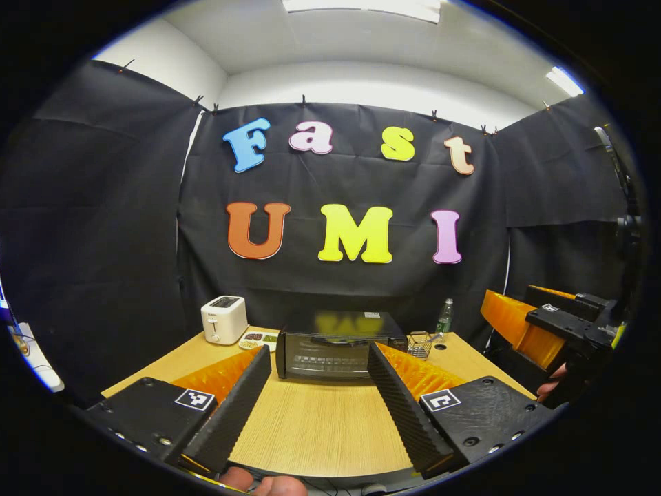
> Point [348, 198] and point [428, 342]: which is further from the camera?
point [348, 198]
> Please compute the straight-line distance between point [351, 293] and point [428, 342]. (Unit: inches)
16.0
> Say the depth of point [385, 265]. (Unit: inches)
36.1
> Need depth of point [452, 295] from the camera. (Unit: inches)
35.9
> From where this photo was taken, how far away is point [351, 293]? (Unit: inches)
35.6
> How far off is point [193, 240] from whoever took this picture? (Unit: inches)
33.5
